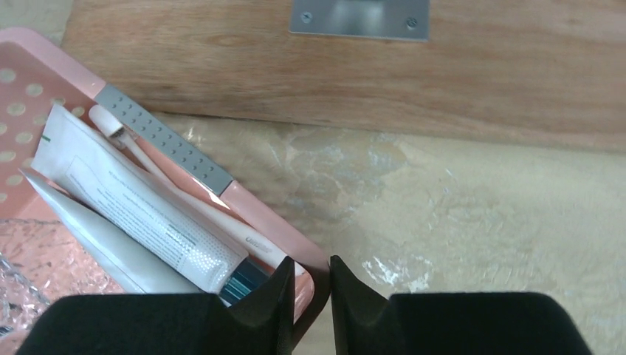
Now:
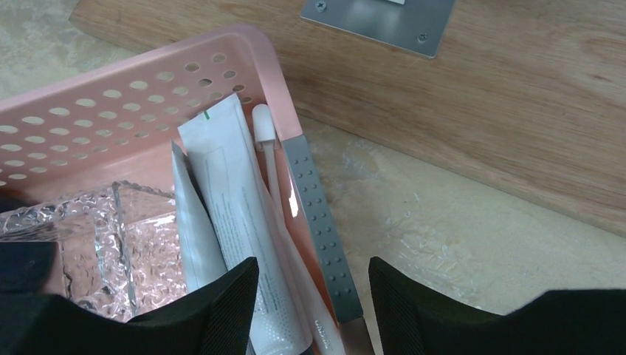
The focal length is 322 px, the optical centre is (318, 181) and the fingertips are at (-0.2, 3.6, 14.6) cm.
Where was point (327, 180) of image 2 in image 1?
[362, 181]
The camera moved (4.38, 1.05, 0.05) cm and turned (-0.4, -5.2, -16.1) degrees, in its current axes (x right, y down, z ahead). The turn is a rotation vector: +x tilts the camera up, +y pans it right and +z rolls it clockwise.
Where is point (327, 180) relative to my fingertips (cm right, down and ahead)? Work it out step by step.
Same point in image 1: (362, 181)
Lens distortion: small
Without the rotation = (362, 181) rotated by (0.4, 5.2, 16.1) degrees = (390, 195)
Disparity in x = 390 - 327 = 63 px
Pixels from centre = 390 - 318 = 72 px
Depth = (focal length × move right - pixels from centre × move ahead) / disparity = (322 × 4.38 - 72 × 0.05) / 63 = (1410.36 - 3.6) / 63 = 1406.76 / 63 = 22.3 cm
Right of the camera = (x - centre x) × depth / focal length = (327 - 318) × 22.3 / 322 = 0.6 cm
Down from the camera = (y - centre y) × depth / focal length = (180 - 181) × 22.3 / 322 = -0.1 cm
Offset = (right, down, depth) - fingertips = (0.6, -0.1, 22.3) - (-0.2, 3.6, 14.6) = (0.8, -3.7, 7.7) cm
Would the fingertips close on that exact spot? no
